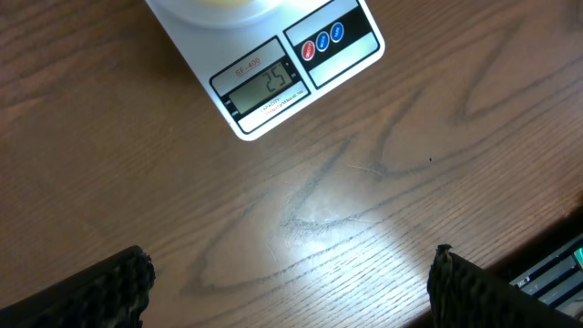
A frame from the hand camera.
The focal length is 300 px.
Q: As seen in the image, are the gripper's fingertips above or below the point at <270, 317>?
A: Above.
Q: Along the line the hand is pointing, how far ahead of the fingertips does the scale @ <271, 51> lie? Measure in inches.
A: Approx. 7.4 in.
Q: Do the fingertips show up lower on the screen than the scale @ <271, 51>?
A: Yes.
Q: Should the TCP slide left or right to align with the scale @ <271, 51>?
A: Left.
